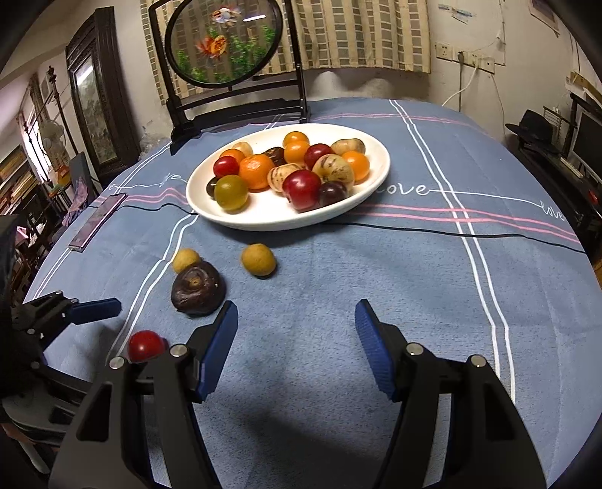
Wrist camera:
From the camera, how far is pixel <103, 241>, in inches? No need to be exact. About 11 inches.
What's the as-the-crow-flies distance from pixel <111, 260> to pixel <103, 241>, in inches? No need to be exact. 3 inches
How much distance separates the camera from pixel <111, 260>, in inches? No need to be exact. 9 inches from the camera.
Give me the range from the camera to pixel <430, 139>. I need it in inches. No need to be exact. 12 inches or so.
